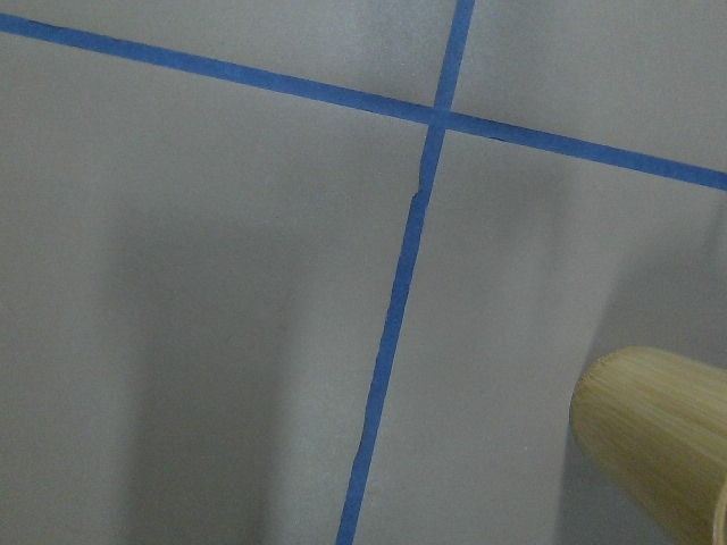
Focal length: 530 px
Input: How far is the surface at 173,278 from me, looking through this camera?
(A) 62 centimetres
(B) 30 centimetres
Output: (B)
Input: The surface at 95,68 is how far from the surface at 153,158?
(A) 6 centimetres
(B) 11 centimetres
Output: (A)
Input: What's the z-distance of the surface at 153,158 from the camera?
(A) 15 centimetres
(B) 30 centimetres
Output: (B)
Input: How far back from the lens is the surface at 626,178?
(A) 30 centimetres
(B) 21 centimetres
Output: (A)
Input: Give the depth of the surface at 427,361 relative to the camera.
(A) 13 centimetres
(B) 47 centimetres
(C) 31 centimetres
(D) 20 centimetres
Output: (C)
